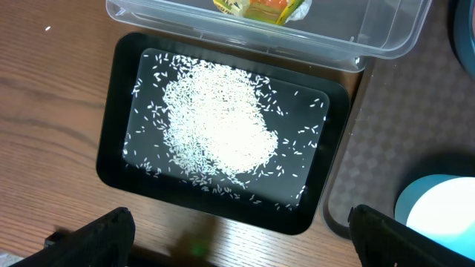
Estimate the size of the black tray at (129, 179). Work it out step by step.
True size: about 28.3 cm
Edges: (107, 103), (331, 163)
Apparent size = sqrt((331 - 107)^2 + (163 - 103)^2) = 232 px
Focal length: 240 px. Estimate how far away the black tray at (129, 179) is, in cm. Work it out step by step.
Distance from the camera = focal length * true size / apparent size = 240 * 28.3 / 232 = 29.3 cm
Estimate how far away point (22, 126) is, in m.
0.33
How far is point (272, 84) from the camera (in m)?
0.30
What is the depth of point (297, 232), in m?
0.29
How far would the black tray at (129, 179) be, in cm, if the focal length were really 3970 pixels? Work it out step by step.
Distance from the camera = focal length * true size / apparent size = 3970 * 28.3 / 232 = 484.3 cm
